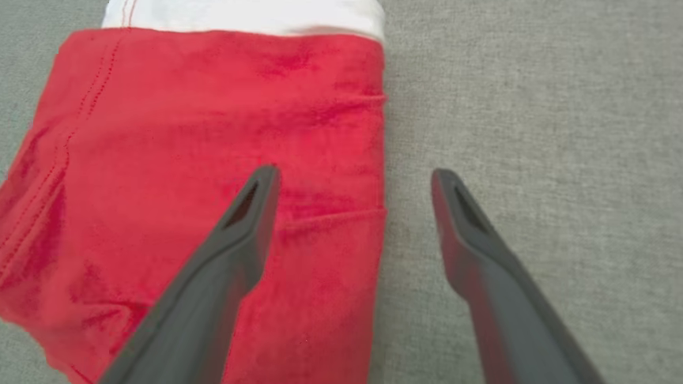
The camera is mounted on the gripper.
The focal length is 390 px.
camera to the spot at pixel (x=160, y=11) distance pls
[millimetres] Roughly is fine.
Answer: 168 mm
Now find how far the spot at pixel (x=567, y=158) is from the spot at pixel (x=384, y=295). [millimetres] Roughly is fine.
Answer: 90 mm
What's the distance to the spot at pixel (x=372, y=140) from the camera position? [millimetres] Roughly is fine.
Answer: 142 mm
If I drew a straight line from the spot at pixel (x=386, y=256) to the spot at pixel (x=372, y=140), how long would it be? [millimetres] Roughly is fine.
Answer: 47 mm
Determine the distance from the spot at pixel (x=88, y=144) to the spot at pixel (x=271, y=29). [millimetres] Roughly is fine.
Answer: 86 mm
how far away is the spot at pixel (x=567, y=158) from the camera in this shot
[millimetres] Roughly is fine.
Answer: 148 mm
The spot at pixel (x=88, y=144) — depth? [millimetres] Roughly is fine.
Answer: 154 mm
